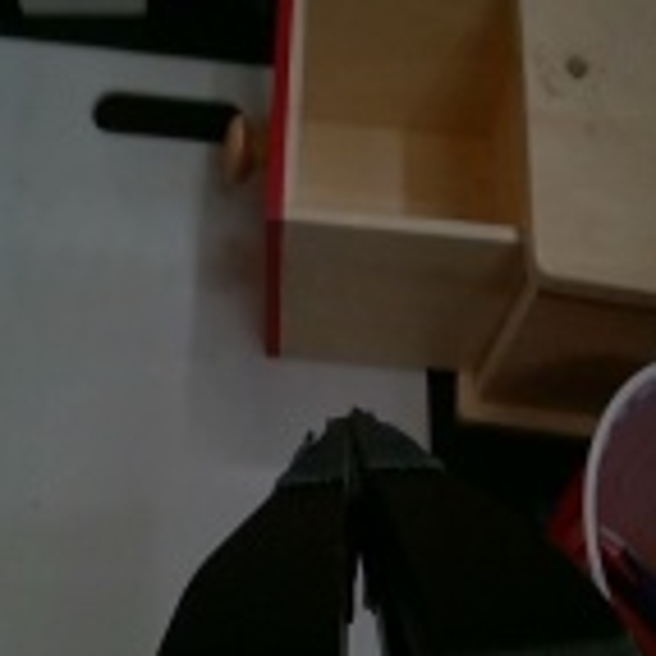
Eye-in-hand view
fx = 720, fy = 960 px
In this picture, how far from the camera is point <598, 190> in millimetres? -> 287 millimetres
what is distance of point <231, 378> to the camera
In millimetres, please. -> 358 millimetres
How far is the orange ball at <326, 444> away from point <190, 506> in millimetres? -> I can't spot any orange ball.
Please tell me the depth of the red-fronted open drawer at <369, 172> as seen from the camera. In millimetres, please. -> 410 millimetres
